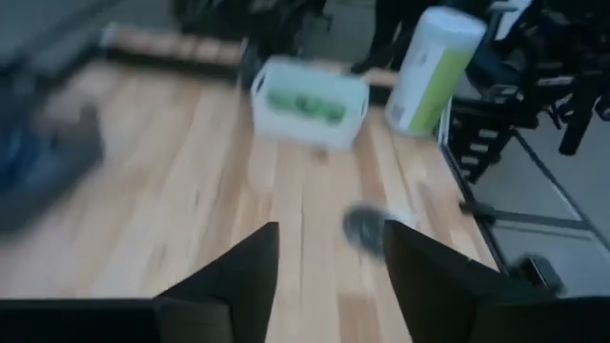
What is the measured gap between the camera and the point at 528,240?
5.125 feet

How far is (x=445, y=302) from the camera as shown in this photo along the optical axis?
68mm

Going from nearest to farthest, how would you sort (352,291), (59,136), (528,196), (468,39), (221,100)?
(352,291), (59,136), (468,39), (221,100), (528,196)

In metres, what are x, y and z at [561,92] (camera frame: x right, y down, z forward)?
(0.484, -0.155, 0.580)

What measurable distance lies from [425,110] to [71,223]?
578 millimetres

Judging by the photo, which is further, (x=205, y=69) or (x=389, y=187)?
(x=205, y=69)

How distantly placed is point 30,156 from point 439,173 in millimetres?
619

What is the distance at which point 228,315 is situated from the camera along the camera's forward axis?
0.055 metres

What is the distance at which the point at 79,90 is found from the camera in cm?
54.4

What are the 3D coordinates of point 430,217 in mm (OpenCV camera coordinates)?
(189, 66, 472)

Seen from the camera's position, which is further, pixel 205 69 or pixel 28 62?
pixel 205 69

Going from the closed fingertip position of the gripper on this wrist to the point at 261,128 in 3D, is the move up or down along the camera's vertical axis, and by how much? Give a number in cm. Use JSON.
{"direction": "up", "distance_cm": 10.2}

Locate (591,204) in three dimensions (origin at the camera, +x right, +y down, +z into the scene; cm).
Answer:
(172.0, 18.0, 184.6)

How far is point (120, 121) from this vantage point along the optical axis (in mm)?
508

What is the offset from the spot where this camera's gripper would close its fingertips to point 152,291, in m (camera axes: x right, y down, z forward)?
(-0.173, 0.104, 0.215)

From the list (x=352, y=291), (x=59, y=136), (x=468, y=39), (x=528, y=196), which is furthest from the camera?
(x=528, y=196)

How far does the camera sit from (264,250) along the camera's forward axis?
80mm

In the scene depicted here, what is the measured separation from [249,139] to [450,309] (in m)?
0.492

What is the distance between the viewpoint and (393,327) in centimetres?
34.3

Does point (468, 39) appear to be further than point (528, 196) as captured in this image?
No

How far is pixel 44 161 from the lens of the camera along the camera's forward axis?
0.389 meters

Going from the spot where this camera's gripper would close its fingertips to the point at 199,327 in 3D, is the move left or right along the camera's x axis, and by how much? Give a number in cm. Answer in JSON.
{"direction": "left", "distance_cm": 2.5}

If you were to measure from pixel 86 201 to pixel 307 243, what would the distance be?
0.288 m

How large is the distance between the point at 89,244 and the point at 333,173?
341mm

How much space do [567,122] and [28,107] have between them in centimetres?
94.6

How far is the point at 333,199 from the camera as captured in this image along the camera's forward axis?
0.466 meters

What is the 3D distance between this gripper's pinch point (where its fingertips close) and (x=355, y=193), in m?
0.378
